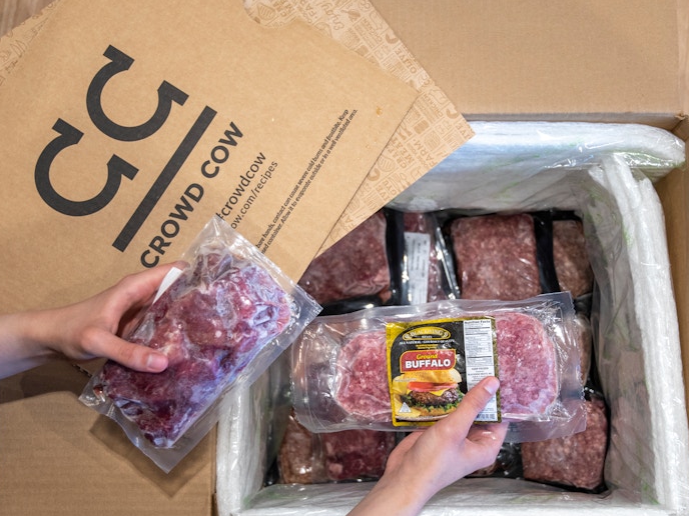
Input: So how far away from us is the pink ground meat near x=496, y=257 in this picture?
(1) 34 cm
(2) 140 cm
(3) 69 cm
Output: 3
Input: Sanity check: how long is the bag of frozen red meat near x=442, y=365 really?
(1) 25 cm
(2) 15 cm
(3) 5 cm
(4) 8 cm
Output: 1
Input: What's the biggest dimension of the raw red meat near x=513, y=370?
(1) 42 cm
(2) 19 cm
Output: 2
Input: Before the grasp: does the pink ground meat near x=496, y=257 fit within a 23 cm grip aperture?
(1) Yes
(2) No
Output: 1
